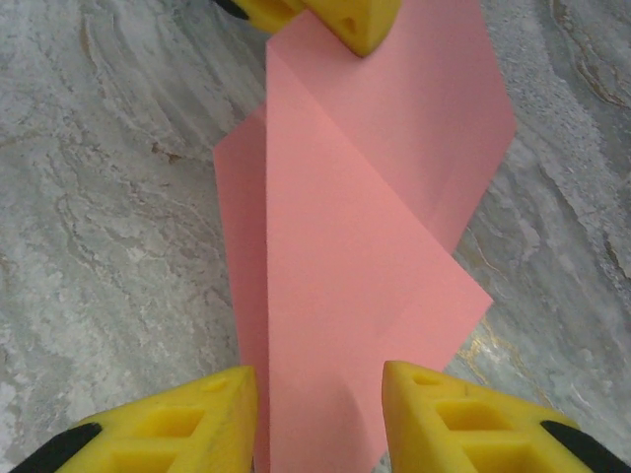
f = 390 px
[request] What is the depth value of the spot at pixel (496, 286)?
[reply] 0.148 m.
[request] How far is the spot at pixel (69, 375) located from the spot at pixel (240, 259)?
[reply] 0.059 m.
[request] Estimate how far the spot at pixel (496, 286) lies from the spot at pixel (65, 117) in the physical scene.
[reply] 0.173 m.
[request] Give the depth of the spot at pixel (240, 259) relative to the camera.
[reply] 0.130 m.
